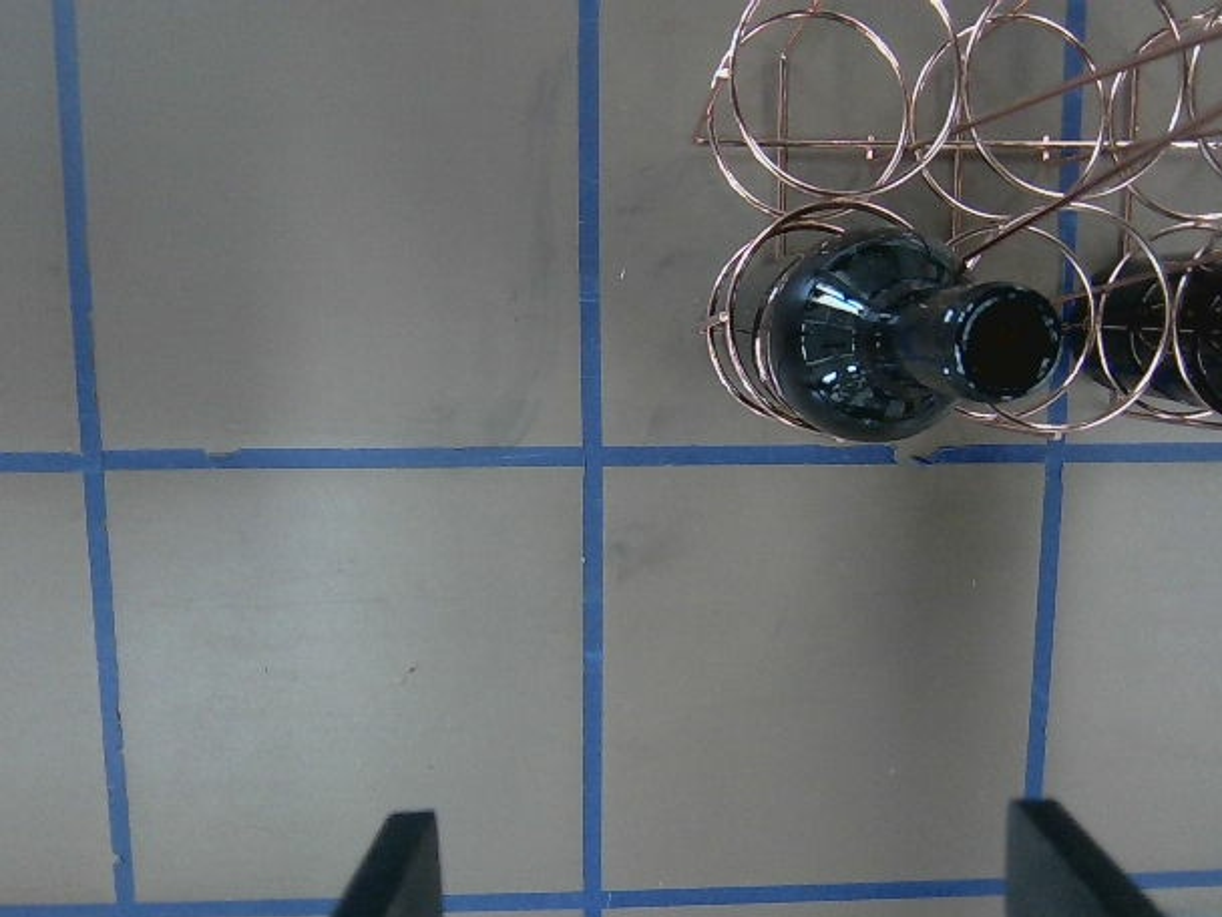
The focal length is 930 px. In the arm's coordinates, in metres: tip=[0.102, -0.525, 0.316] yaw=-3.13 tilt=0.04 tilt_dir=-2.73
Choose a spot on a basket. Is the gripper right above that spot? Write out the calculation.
Basket: pixel (845, 101)
Where the gripper would land: (648, 550)
Error right in the image ≈ 0.099 m
Error up in the image ≈ 0.220 m
Image right, in the arm's axes = (cos(yaw), sin(yaw)) = (cos(-3.13), sin(-3.13)) = (-1.000, -0.012)
Image up, in the arm's axes = (-sin(yaw), cos(yaw)) = (0.012, -1.000)
Move = error right × image right + error up × image up = 0.099 × (-1.000, -0.012) + 0.220 × (0.012, -1.000) = (-0.096, -0.221) m
Goal = tip + move = (0.102, -0.525) + (-0.096, -0.221) = (0.006, -0.746) m
Length of the move = √((-0.096)² + (-0.221)²) = 0.241 m
Lined up (within 0.02 m)? 0.241 ≥ 0.02, so no
